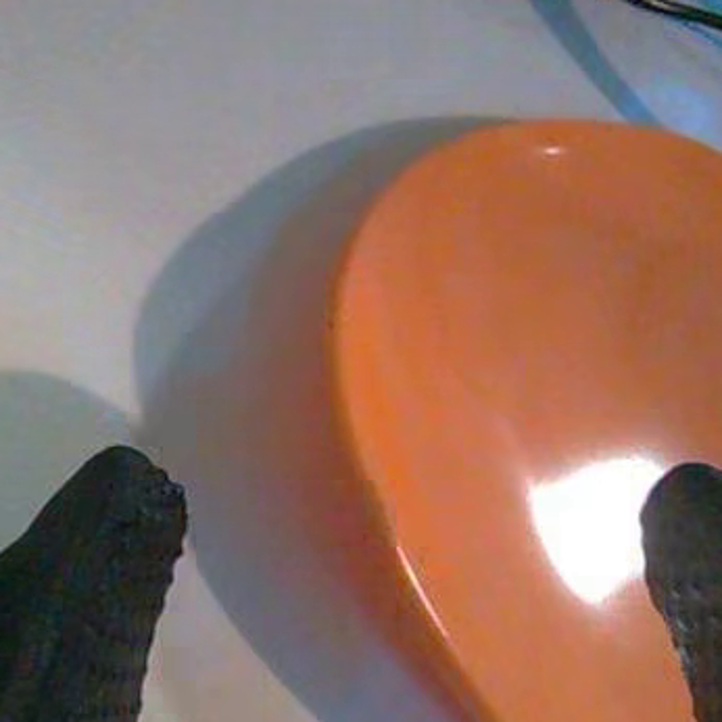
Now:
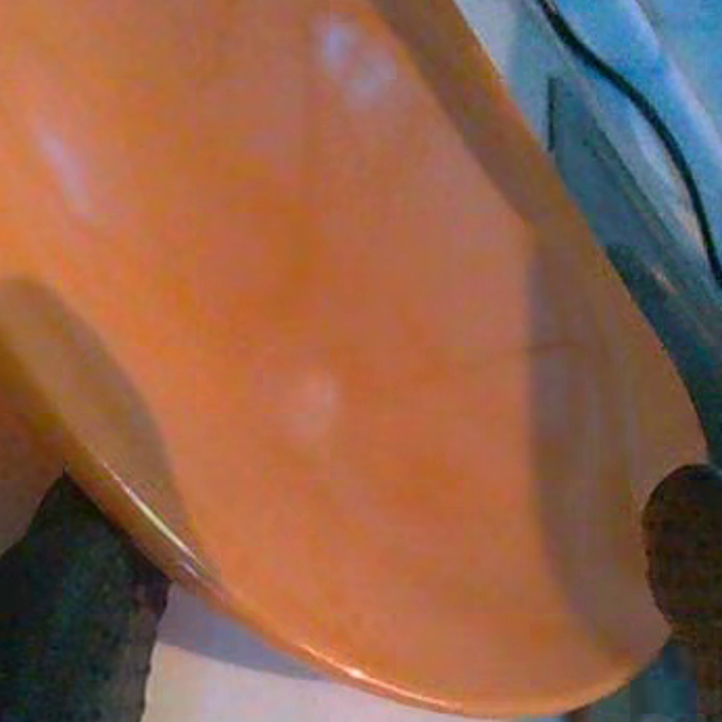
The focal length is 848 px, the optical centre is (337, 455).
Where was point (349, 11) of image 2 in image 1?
[717, 206]
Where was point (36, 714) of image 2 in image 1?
on the gripper
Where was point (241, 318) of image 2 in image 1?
hidden
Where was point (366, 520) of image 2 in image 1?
out of view
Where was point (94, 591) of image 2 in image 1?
on the gripper
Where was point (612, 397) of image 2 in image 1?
out of view
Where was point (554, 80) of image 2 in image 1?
out of view
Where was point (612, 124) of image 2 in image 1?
out of view
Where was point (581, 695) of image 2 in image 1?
out of view
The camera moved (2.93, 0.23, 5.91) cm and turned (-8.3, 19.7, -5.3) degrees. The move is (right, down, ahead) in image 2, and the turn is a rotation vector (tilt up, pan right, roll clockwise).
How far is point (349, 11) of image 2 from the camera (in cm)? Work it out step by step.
Same point in image 1: (717, 206)
Lens distortion: small
Without the rotation = (717, 206) rotated by (8.3, -19.7, 5.3) degrees = (438, 117)
Shift in y = 117 - 11 = 106 px
Pixels from centre = 117 - 455 = -338 px
Depth = (focal length * move down - pixels from centre * move ahead) / shift = (848 * 0.23 - (-338) * 5.91) / 106 = (195.04 - (-1997.58)) / 106 = 2192.62 / 106 = 20.7 cm
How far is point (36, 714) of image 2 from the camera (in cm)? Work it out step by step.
Same point in image 1: it moves with the camera, so can't triangulate
Estimated depth ≈ 6.2 cm
